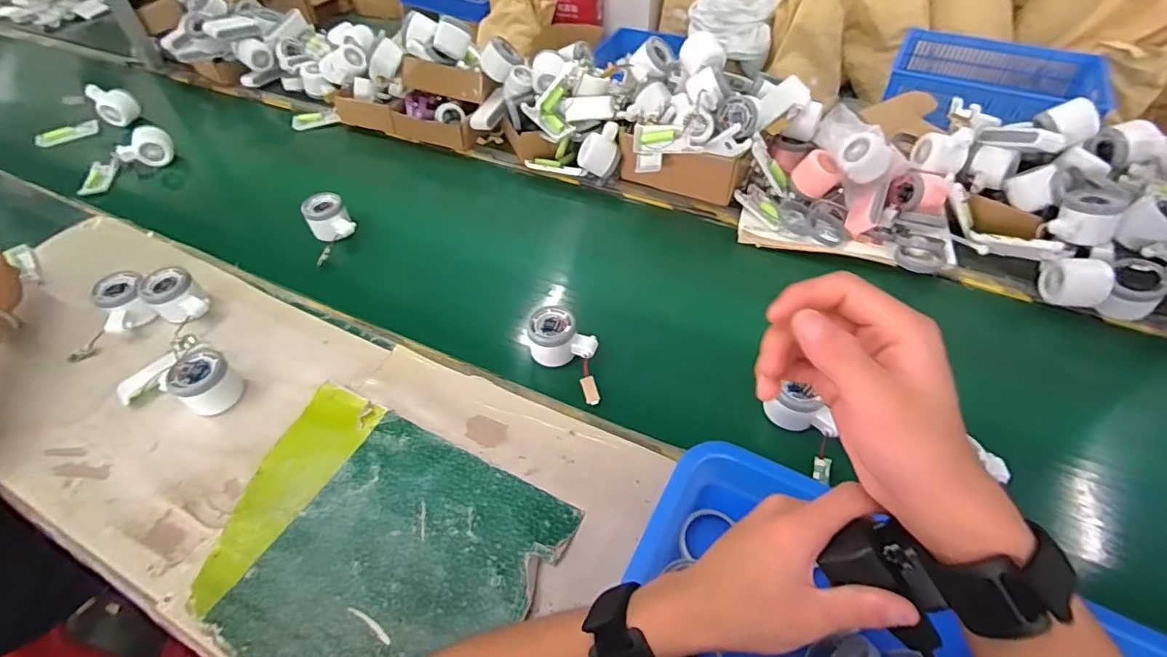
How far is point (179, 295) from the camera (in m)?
0.652
